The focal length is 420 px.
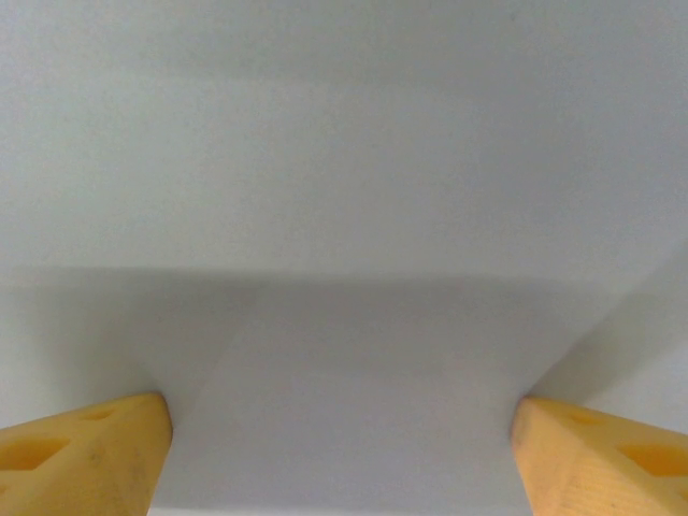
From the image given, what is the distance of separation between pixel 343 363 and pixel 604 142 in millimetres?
61

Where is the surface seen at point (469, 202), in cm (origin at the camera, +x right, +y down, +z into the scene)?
(2.3, -1.0, 7.2)

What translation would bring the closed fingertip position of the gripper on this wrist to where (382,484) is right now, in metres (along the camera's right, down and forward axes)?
(0.010, 0.019, 0.007)

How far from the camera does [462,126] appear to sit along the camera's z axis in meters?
0.067

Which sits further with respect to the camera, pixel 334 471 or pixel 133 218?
pixel 334 471

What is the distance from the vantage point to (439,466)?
3.86 inches

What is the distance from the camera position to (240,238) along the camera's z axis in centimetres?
7.6

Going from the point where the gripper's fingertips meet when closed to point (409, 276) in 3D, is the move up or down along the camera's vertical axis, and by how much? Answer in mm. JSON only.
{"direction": "up", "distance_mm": 31}

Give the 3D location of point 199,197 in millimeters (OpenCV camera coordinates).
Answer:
(-24, -11, 73)

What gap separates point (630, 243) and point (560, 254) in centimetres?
1.2

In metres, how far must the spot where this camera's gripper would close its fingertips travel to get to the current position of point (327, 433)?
0.005

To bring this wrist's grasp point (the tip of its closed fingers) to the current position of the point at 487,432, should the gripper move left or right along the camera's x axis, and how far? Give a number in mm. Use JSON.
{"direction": "right", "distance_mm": 33}

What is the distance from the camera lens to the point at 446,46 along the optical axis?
0.206 ft

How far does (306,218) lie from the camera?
74 mm

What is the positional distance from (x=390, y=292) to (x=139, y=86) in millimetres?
55

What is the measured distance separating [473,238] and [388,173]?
0.063 ft

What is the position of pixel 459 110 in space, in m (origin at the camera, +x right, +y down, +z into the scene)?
(0.019, -0.024, 0.066)

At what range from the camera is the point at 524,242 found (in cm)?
7.5

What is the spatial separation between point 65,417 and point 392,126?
0.079 meters

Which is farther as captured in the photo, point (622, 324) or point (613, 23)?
point (622, 324)

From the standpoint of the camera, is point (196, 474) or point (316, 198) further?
point (196, 474)

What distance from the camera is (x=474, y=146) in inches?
2.70

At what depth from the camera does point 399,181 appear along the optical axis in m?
0.071

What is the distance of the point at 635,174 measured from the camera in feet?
0.229

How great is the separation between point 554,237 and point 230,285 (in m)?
0.059
